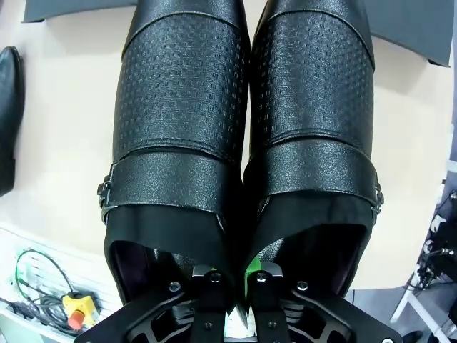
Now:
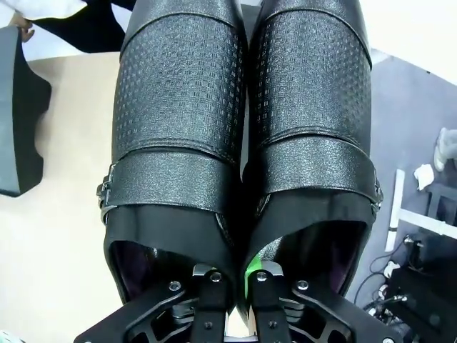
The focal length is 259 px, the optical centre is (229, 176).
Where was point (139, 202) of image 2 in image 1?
moved
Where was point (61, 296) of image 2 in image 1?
hidden
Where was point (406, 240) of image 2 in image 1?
[452, 196]
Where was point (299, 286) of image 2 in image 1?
on the gripper
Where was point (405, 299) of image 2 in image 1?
[452, 252]
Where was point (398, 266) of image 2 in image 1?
[445, 220]
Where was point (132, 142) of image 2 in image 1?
moved
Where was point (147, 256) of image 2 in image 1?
moved
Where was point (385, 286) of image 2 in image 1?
[431, 241]
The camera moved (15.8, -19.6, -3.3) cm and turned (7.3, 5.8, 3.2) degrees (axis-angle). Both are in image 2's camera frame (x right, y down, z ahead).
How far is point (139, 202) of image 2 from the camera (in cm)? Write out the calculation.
In image 1: it moved, so can't triangulate
Depth by eye: about 9.6 cm
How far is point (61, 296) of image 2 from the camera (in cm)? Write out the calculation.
In image 1: hidden, so can't triangulate
Depth by eye: about 36.4 cm
